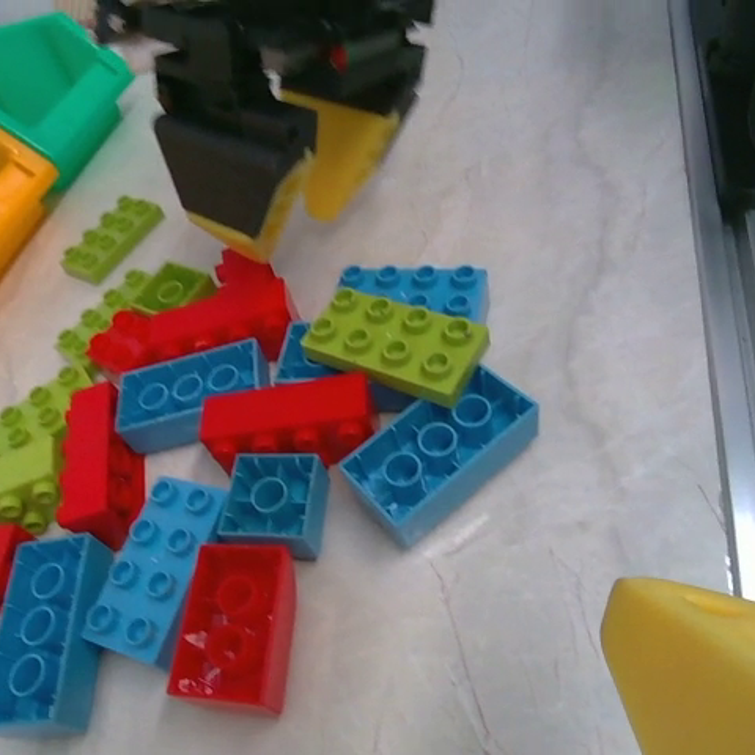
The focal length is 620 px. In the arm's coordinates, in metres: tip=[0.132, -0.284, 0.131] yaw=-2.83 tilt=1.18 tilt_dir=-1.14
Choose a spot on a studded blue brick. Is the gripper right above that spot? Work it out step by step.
Studded blue brick: pixel (132, 620)
Where the gripper would land: (414, 749)
Gap right in the image ≈ -0.084 m
Gap up in the image ≈ 0.039 m
Image right, in the arm's axes = (cos(yaw), sin(yaw)) = (cos(-2.83), sin(-2.83)) = (-0.952, -0.307)
Image up, in the arm's axes = (-sin(yaw), cos(yaw)) = (0.307, -0.952)
Move = gap right × image right + gap up × image up = -0.084 × (-0.952, -0.307) + 0.039 × (0.307, -0.952) = (0.092, -0.011) m
Target = tip + move = (0.132, -0.284) + (0.092, -0.011) = (0.224, -0.295) m
Distance to move = √(0.092² + (-0.011)²) = 0.093 m
Lined up (within 0.02 m)? 0.093 ≥ 0.02, so no
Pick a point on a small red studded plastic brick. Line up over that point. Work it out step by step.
Small red studded plastic brick: pixel (233, 645)
Where the gripper would land: (414, 749)
Gap right in the image ≈ -0.049 m
Gap up in the image ≈ 0.028 m
Image right, in the arm's axes = (cos(yaw), sin(yaw)) = (cos(-2.83), sin(-2.83)) = (-0.952, -0.307)
Image up, in the arm's axes = (-sin(yaw), cos(yaw)) = (0.307, -0.952)
Move = gap right × image right + gap up × image up = -0.049 × (-0.952, -0.307) + 0.028 × (0.307, -0.952) = (0.055, -0.012) m
Target = tip + move = (0.132, -0.284) + (0.055, -0.012) = (0.187, -0.296) m
Distance to move = √(0.055² + (-0.012)²) = 0.056 m
Lined up before moving (within 0.02 m)? 0.056 ≥ 0.02, so no
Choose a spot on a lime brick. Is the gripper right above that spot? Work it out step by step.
Lime brick: pixel (422, 353)
Where the gripper would land: (414, 749)
Gap right in the image ≈ 0.025 m
Gap up in the image ≈ 0.114 m
Image right, in the arm's axes = (cos(yaw), sin(yaw)) = (cos(-2.83), sin(-2.83)) = (-0.952, -0.307)
Image up, in the arm's axes = (-sin(yaw), cos(yaw)) = (0.307, -0.952)
Move = gap right × image right + gap up × image up = 0.025 × (-0.952, -0.307) + 0.114 × (0.307, -0.952) = (0.011, -0.116) m
Target = tip + move = (0.132, -0.284) + (0.011, -0.116) = (0.143, -0.400) m
Distance to move = √(0.011² + (-0.116)²) = 0.117 m
Lined up (within 0.02 m)? 0.117 ≥ 0.02, so no
